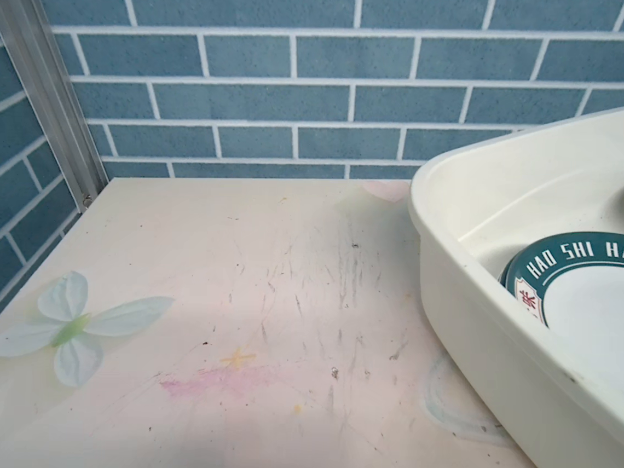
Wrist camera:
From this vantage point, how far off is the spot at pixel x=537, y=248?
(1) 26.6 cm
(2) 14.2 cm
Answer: (1) 26.6 cm
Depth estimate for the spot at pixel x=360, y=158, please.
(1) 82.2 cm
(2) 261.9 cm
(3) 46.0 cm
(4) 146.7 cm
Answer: (3) 46.0 cm
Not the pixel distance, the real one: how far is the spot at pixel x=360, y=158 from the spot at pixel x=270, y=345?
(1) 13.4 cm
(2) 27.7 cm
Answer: (2) 27.7 cm
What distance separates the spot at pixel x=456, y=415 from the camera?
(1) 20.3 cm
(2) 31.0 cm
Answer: (1) 20.3 cm
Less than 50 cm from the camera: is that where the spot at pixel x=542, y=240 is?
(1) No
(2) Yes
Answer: (2) Yes
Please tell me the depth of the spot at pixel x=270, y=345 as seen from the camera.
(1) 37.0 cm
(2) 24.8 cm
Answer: (2) 24.8 cm
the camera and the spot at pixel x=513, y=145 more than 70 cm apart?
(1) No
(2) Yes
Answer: (1) No
